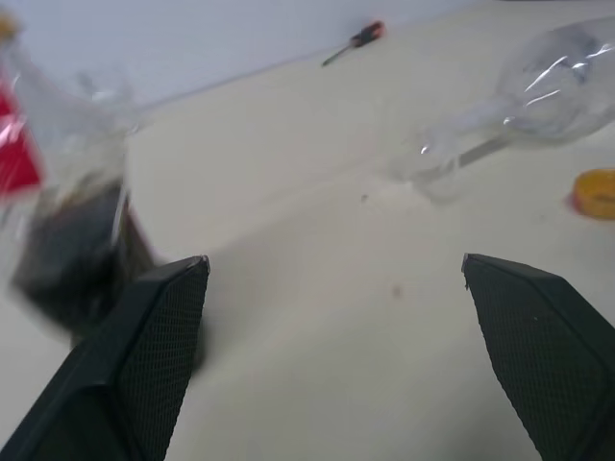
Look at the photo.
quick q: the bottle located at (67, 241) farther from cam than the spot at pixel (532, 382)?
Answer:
yes
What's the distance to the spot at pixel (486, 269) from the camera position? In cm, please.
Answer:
9.1 cm
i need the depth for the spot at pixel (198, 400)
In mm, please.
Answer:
145 mm
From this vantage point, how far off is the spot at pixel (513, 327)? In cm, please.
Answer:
7.9 cm
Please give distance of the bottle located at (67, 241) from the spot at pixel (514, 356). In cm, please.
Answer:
13.0 cm
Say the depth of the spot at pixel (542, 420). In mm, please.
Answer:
70 mm
